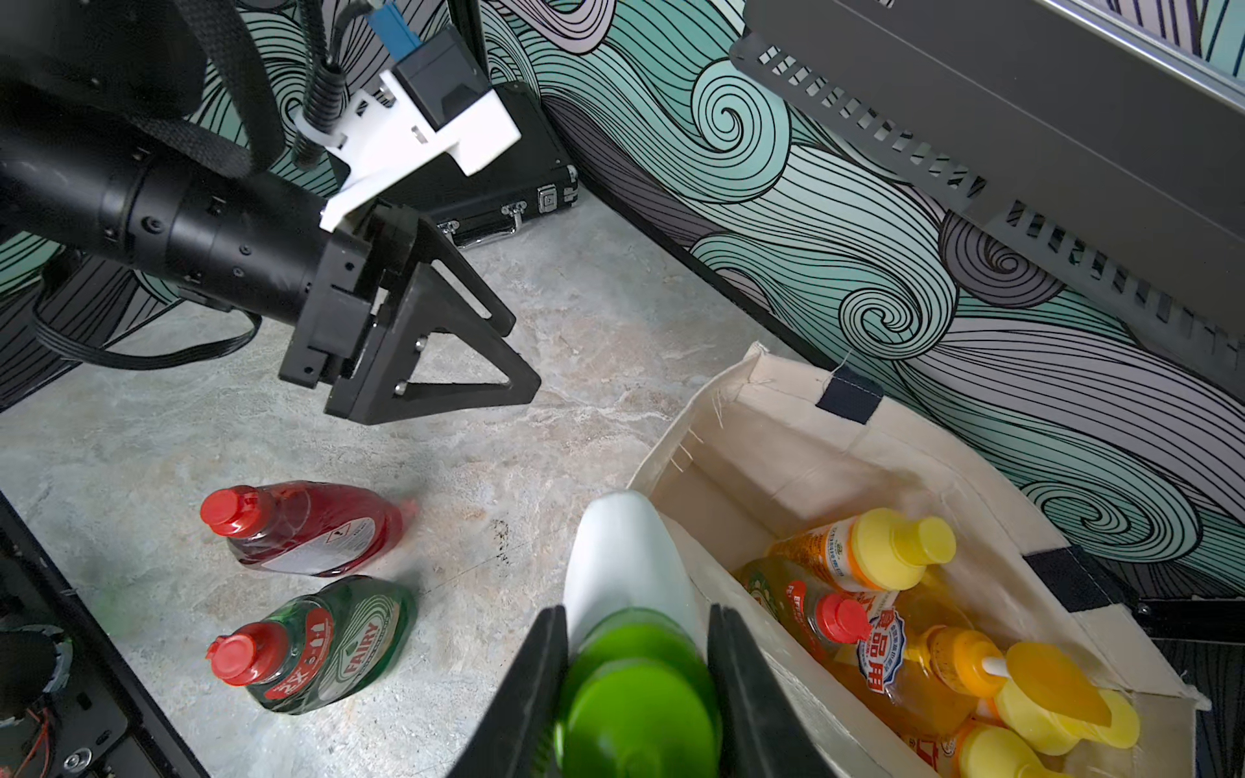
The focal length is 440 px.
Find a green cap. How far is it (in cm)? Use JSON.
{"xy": [642, 727], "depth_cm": 6.2}
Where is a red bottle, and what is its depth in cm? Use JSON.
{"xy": [305, 528], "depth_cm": 32.0}
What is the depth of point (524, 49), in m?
0.657
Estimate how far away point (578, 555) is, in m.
0.113
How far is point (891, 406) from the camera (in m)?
0.316
